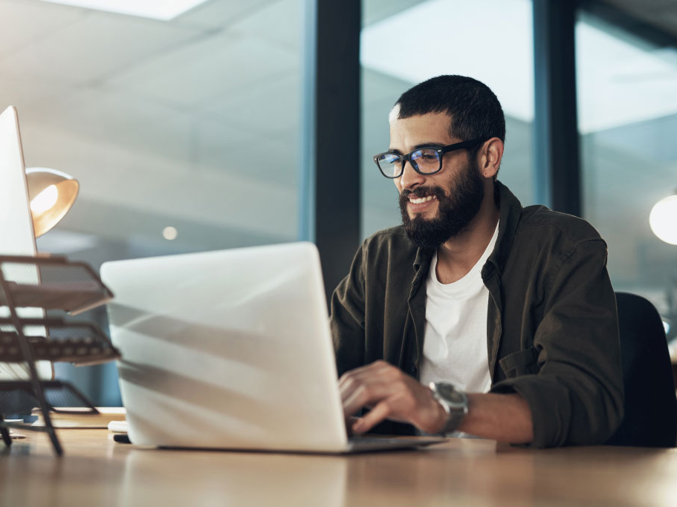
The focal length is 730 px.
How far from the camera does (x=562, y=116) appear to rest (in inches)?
149

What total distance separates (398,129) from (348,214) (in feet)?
3.51

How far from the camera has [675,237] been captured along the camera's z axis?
3648 mm

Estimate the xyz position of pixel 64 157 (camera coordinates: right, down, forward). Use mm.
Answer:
(-781, -273, 2100)

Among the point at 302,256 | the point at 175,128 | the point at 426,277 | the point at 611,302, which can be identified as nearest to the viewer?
the point at 302,256

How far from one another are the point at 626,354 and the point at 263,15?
184 centimetres

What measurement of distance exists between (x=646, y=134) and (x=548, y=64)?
67 centimetres

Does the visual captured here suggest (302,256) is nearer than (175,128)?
Yes

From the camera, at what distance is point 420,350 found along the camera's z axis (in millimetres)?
1509

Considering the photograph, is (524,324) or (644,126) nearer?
(524,324)

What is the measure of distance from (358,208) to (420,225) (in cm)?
110

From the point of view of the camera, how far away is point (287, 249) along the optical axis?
745mm

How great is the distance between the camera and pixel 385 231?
1.73 m

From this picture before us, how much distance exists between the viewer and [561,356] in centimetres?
113

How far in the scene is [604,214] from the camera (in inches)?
153

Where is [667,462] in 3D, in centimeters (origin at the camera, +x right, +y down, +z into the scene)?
(36, 23, 79)

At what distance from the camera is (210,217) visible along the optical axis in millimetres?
2378

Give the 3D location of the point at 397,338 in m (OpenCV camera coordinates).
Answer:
(0.13, 0.18, 1.55)

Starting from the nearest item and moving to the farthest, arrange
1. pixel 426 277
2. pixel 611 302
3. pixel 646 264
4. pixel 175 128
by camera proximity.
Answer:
pixel 611 302, pixel 426 277, pixel 175 128, pixel 646 264

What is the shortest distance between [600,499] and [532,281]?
2.69 feet

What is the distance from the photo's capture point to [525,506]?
0.50 m

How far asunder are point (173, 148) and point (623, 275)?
8.39 ft

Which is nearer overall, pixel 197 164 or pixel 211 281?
pixel 211 281
